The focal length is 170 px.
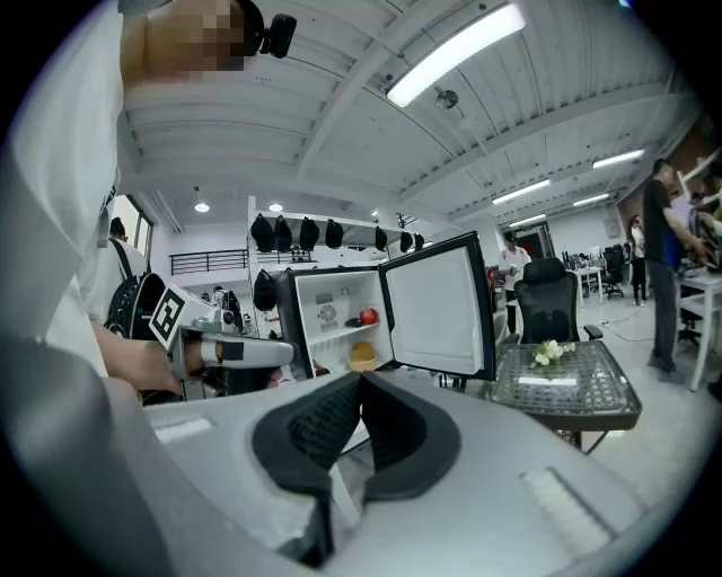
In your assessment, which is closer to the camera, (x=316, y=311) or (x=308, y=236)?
(x=316, y=311)

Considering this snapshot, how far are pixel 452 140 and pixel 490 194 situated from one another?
2.425m

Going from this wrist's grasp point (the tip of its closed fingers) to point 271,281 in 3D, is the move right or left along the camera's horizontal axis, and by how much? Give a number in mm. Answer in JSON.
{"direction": "left", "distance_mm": 615}

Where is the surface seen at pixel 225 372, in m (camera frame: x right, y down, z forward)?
(-0.148, 0.092, 0.145)

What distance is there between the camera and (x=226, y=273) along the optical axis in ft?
10.480

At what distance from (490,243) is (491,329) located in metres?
5.477

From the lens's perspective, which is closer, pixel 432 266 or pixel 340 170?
pixel 432 266

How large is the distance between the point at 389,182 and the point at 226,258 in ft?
12.859

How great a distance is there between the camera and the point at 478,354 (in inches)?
17.25

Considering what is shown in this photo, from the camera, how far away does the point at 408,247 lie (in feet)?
6.813

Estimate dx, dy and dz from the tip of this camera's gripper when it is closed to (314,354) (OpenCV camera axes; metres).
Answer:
(-0.219, 0.265, 0.662)

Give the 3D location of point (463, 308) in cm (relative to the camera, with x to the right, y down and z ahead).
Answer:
(32.4, 6.4, 49.6)

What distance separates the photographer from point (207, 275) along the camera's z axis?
2.956 meters

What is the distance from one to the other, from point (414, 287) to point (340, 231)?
3.334 ft

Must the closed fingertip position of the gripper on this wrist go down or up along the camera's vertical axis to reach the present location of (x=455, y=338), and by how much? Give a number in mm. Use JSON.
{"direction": "down", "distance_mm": 119}

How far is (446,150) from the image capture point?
6.589ft

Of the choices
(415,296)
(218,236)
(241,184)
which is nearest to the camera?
(415,296)

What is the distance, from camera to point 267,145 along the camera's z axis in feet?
4.978

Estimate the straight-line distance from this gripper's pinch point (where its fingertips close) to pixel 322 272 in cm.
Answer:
54.9

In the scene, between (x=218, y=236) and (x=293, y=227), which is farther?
(x=218, y=236)

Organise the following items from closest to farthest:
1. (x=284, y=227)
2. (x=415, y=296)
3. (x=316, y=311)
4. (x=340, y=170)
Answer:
(x=415, y=296) < (x=316, y=311) < (x=284, y=227) < (x=340, y=170)

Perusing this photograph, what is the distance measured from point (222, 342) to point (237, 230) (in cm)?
448.4

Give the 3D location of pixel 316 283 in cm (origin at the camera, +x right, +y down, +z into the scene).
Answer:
(-20.1, -2.1, 74.6)

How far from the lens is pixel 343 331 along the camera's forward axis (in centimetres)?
73.1

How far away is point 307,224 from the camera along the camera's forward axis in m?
1.289

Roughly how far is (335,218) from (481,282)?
1397mm

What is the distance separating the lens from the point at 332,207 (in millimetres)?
3243
